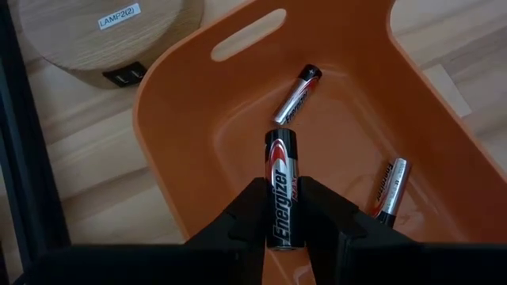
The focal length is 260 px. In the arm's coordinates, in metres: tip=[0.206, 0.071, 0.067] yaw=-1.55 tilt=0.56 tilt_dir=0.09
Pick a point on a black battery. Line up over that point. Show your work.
Black battery: at (283, 236)
Going straight down, the gripper lands at: (278, 189)
Gap right in the picture ≈ 0.001 m
Gap up in the picture ≈ -0.017 m
Picture right, in the arm's axes = (cos(yaw), sin(yaw)) = (cos(-1.55), sin(-1.55)) = (0.021, -1.000)
Picture up, in the arm's axes = (-sin(yaw), cos(yaw)) = (1.000, 0.021)
Move = gap right * picture right + gap up * picture up = 0.001 * (0.021, -1.000) + (-0.017) * (1.000, 0.021) = (-0.017, -0.001) m
Target = tip + move = (0.206, 0.071) + (-0.017, -0.001) = (0.189, 0.070) m
Length of the move = sqrt((-0.017)^2 + (-0.001)^2) = 0.017 m
Lined up already (within 0.02 m)? 0.017 < 0.02, so yes
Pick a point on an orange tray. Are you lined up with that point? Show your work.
Orange tray: at (375, 117)
Going straight down, the gripper lands at: (278, 189)
Gap right in the picture ≈ 0.071 m
Gap up in the picture ≈ 0.053 m
Picture right, in the arm's axes = (cos(yaw), sin(yaw)) = (cos(-1.55), sin(-1.55)) = (0.021, -1.000)
Picture up, in the arm's axes = (-sin(yaw), cos(yaw)) = (1.000, 0.021)
Move = gap right * picture right + gap up * picture up = 0.071 * (0.021, -1.000) + 0.053 * (1.000, 0.021) = (0.054, -0.070) m
Target = tip + move = (0.206, 0.071) + (0.054, -0.070) = (0.260, 0.001) m
Length of the move = sqrt(0.054^2 + (-0.070)^2) = 0.088 m
Lined up (within 0.02 m)? 0.088 >= 0.02, so no
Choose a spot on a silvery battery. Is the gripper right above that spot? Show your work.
Silvery battery: at (310, 75)
Going straight down, the gripper lands at: (278, 189)
Gap right in the picture ≈ 0.026 m
Gap up in the picture ≈ 0.081 m
Picture right, in the arm's axes = (cos(yaw), sin(yaw)) = (cos(-1.55), sin(-1.55)) = (0.021, -1.000)
Picture up, in the arm's axes = (-sin(yaw), cos(yaw)) = (1.000, 0.021)
Move = gap right * picture right + gap up * picture up = 0.026 * (0.021, -1.000) + 0.081 * (1.000, 0.021) = (0.082, -0.024) m
Target = tip + move = (0.206, 0.071) + (0.082, -0.024) = (0.288, 0.047) m
Length of the move = sqrt(0.082^2 + (-0.024)^2) = 0.085 m
Lined up (within 0.02 m)? 0.085 >= 0.02, so no
